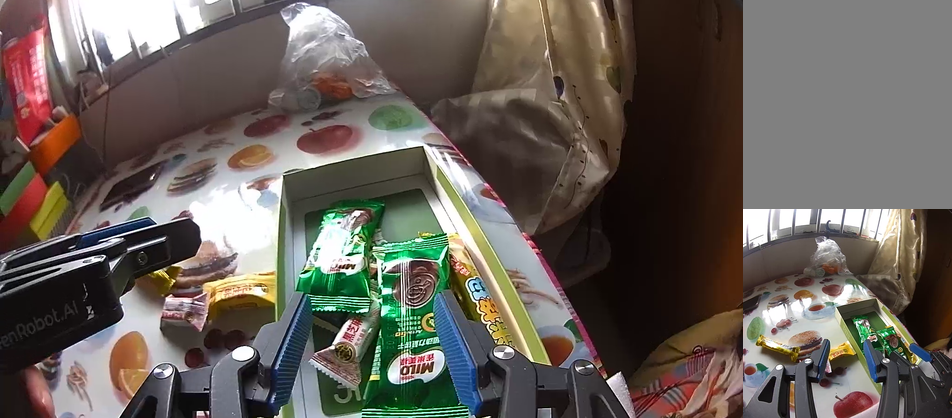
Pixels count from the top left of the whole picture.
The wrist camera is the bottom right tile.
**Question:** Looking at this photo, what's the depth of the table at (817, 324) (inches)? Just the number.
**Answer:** 10.3

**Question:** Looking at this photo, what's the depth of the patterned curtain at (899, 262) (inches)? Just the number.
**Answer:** 19.4

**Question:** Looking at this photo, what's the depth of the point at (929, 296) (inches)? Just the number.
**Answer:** 24.5

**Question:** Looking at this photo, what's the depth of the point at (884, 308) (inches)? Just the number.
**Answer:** 11.7

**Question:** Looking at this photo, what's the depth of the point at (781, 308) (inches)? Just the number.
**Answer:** 11.1

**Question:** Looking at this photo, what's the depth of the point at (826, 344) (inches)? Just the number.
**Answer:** 4.1

